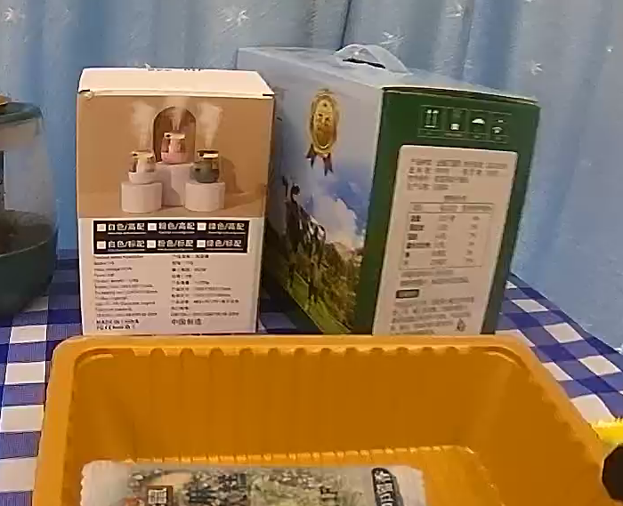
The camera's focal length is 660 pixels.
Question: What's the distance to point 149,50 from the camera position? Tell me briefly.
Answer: The distance between the lens and point 149,50 is 73.3 centimetres.

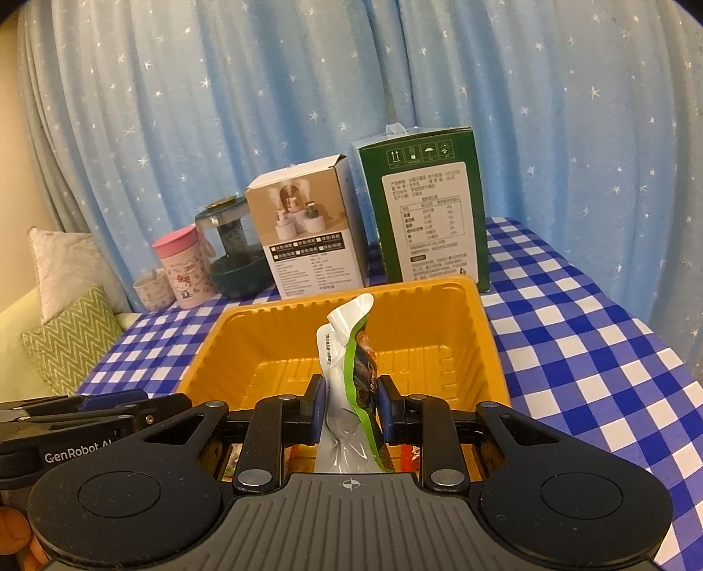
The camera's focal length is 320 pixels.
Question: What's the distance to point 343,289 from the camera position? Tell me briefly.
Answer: The distance between the lens and point 343,289 is 48.8 centimetres.

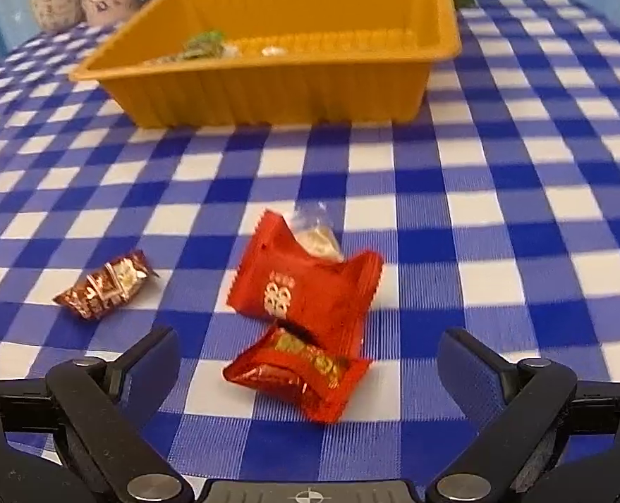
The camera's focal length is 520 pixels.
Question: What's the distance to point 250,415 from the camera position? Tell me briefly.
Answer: The distance between the lens and point 250,415 is 19.5 centimetres.

